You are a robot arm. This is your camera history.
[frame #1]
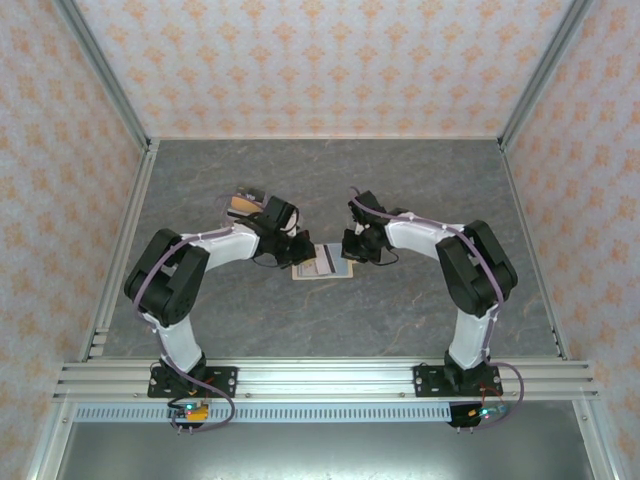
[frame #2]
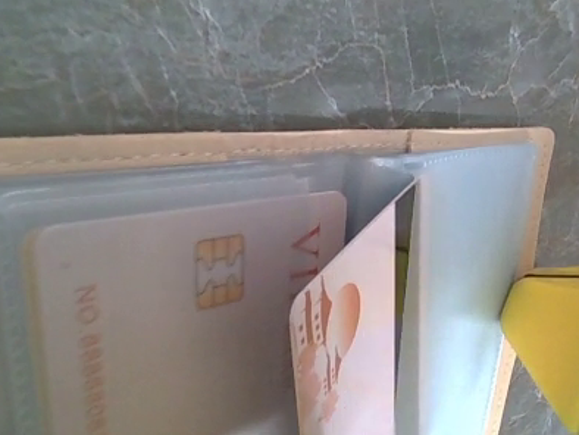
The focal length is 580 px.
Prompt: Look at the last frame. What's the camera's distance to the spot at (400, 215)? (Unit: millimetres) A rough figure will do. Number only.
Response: 116

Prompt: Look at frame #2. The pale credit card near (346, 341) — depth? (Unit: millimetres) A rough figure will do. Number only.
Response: 101

